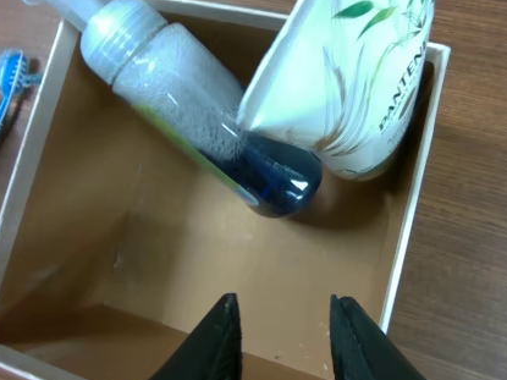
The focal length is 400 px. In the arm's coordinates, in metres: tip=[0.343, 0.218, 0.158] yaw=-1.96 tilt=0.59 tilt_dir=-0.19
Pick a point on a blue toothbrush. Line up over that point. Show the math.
Blue toothbrush: pixel (10, 78)
Going straight down, the gripper lands at: (331, 258)
Gap right in the image ≈ -0.247 m
Gap up in the image ≈ 0.133 m
Image right, in the arm's axes = (cos(yaw), sin(yaw)) = (cos(-1.96), sin(-1.96)) = (-0.379, -0.925)
Image up, in the arm's axes = (-sin(yaw), cos(yaw)) = (0.925, -0.379)
Move = gap right × image right + gap up × image up = -0.247 × (-0.379, -0.925) + 0.133 × (0.925, -0.379) = (0.217, 0.178) m
Target = tip + move = (0.343, 0.218) + (0.217, 0.178) = (0.560, 0.396) m
Length of the move = √(0.217² + 0.178²) = 0.281 m
Already lined up (within 0.02 m)? 0.281 ≥ 0.02, so no
